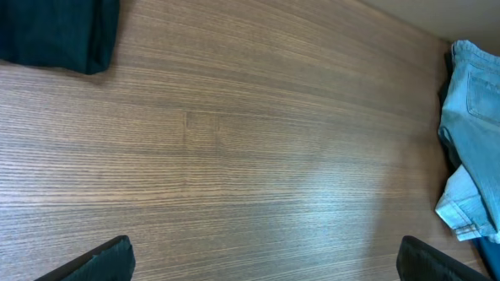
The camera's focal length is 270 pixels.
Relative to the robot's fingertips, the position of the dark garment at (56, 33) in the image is higher.
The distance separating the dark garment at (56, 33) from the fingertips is 24.8 centimeters.
